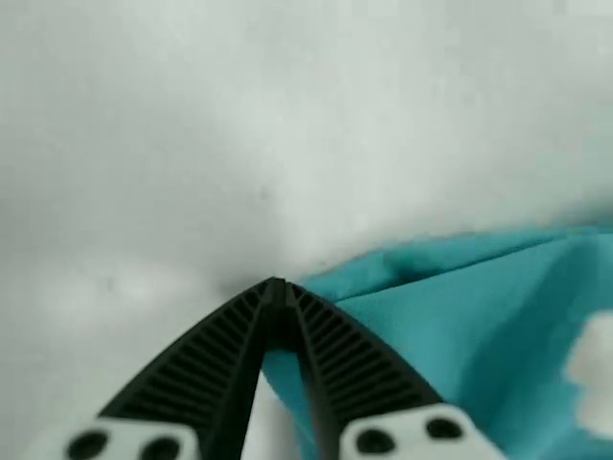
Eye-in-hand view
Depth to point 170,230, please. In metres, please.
0.128 metres, roughly.
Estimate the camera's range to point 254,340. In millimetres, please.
106 millimetres.
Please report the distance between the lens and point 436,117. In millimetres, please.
Looks like 121 millimetres.
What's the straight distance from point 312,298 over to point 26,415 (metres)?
About 0.109 metres, straight-line.
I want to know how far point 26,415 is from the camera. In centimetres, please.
The camera is 14.6 centimetres from point 26,415.
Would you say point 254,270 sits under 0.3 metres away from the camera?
Yes.
